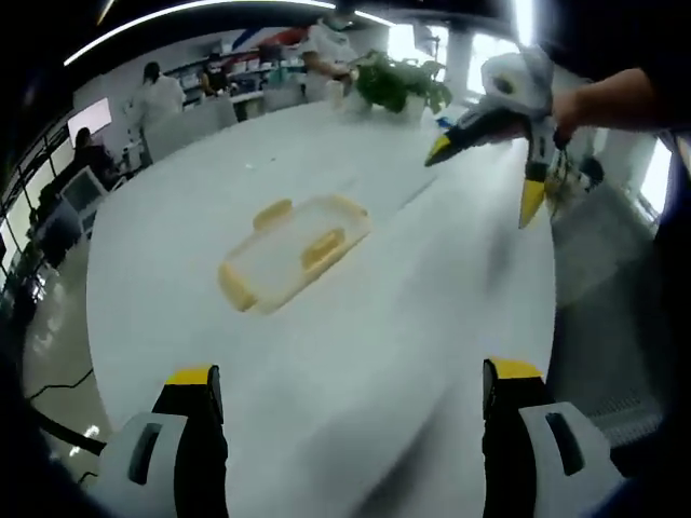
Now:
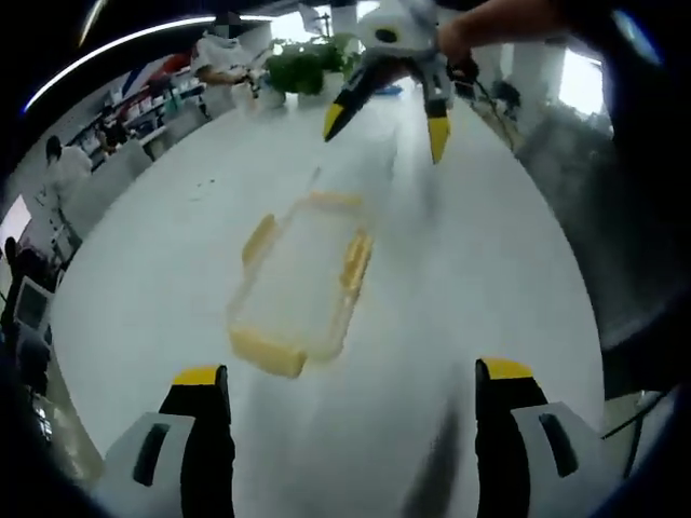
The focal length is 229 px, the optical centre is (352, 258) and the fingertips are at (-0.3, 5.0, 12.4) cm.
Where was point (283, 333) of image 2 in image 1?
[252, 280]
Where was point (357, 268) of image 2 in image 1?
[322, 257]
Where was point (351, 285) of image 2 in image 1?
[311, 267]
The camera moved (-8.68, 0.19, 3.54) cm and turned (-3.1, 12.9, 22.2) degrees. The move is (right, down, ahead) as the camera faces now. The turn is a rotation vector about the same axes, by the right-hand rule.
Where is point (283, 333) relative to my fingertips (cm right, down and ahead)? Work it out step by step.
In image 1: (252, 280)
Lens distortion: small
Without the rotation = (252, 280) rotated by (3.1, -12.9, -22.2) degrees = (202, 321)
Parallax in x = 202 - 283 = -81 px
Pixels from centre = 202 - 352 = -150 px
Depth = (focal length · move right - pixels from centre · move ahead) / parallax = (229 · (-8.68) - (-150) · 3.54) / (-81) = (-1987.72 - (-531)) / (-81) = -1456.72 / (-81) = 18.0 cm
Right of the camera ≈ -5.8 cm
Down from the camera ≈ 6.4 cm
From the fingertips = (right, down, depth) - fingertips = (-5.8, 6.4, 18.0) - (-0.3, 5.0, 12.4) = (-5.5, 1.4, 5.6) cm
Between the fingers? no
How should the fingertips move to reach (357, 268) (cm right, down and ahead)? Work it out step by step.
In image 1: (322, 257)
Lens distortion: small
Without the rotation = (322, 257) rotated by (3.1, -12.9, -22.2) degrees = (268, 267)
Parallax in x = 268 - 357 = -89 px
Pixels from centre = 268 - 352 = -84 px
Depth = (focal length · move right - pixels from centre · move ahead) / parallax = (229 · (-8.68) - (-84) · 3.54) / (-89) = (-1987.72 - (-297.36)) / (-89) = -1690.36 / (-89) = 19.0 cm
Right of the camera = (x - centre x) · depth / focal length = (357 - 352) · 19.0 / 229 = 0.4 cm
Down from the camera = (y - centre y) · depth / focal length = (268 - 258) · 19.0 / 229 = 0.8 cm
From the fingertips = (right, down, depth) - fingertips = (0.4, 0.8, 19.0) - (-0.3, 5.0, 12.4) = (0.7, -4.2, 6.6) cm
Between the fingers? no
